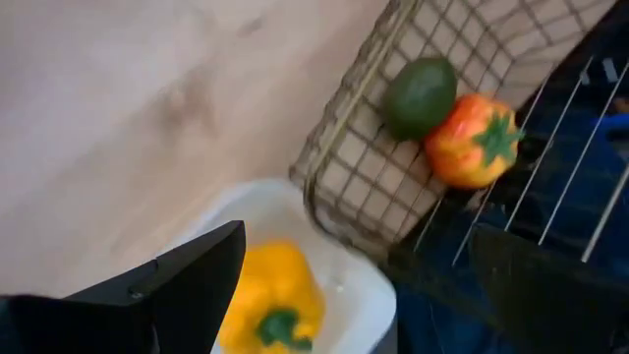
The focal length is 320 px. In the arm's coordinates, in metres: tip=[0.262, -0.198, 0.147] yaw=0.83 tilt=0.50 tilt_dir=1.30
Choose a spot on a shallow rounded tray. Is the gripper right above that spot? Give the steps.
Shallow rounded tray: at (366, 289)
Going straight down, the gripper lands at: (243, 181)
Offset right in the image ≈ 0.113 m
Offset up in the image ≈ -0.111 m
Image right, in the arm's axes = (cos(yaw), sin(yaw)) = (cos(0.83), sin(0.83)) = (0.675, 0.738)
Image up, in the arm's axes = (-sin(yaw), cos(yaw)) = (-0.738, 0.675)
Move = offset right · image right + offset up · image up = 0.113 · (0.675, 0.738) + (-0.111) · (-0.738, 0.675) = (0.158, 0.008) m
Target = tip + move = (0.262, -0.198) + (0.158, 0.008) = (0.420, -0.190) m
Distance to move = √(0.158² + 0.008²) = 0.158 m
Lined up (within 0.02 m)? 0.158 ≥ 0.02, so no
